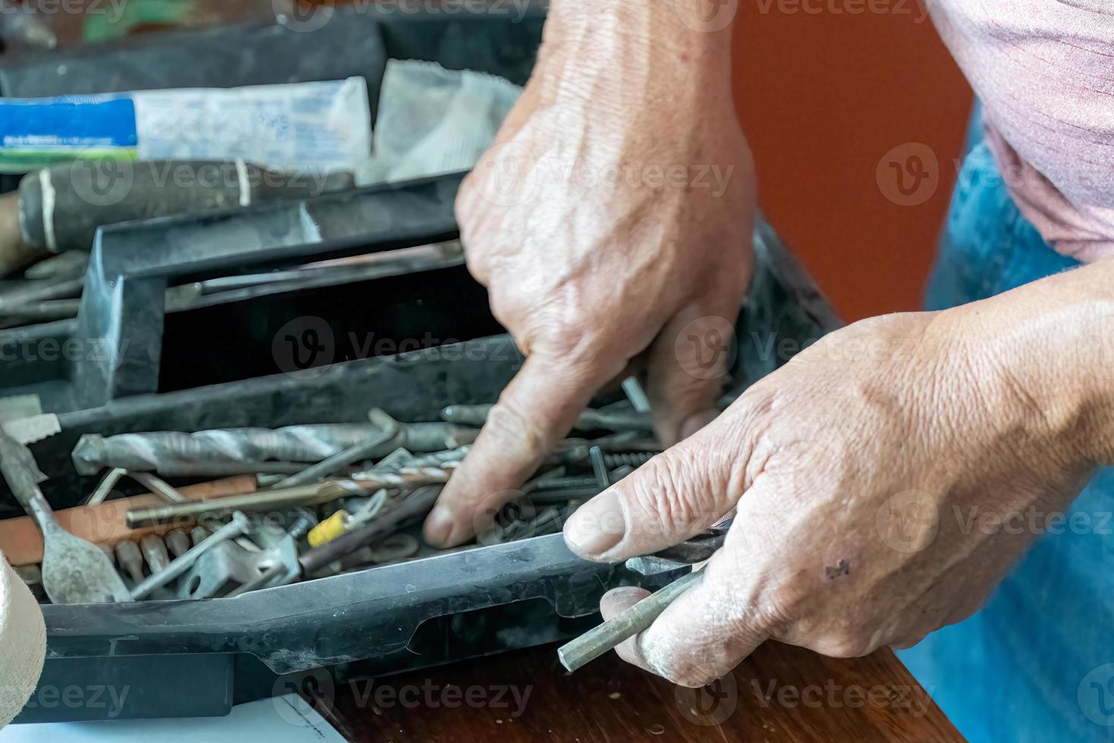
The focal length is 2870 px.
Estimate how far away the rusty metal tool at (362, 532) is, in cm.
91.0
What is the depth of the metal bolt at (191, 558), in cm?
89.9
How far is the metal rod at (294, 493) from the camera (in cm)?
92.6
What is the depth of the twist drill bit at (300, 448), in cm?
93.5
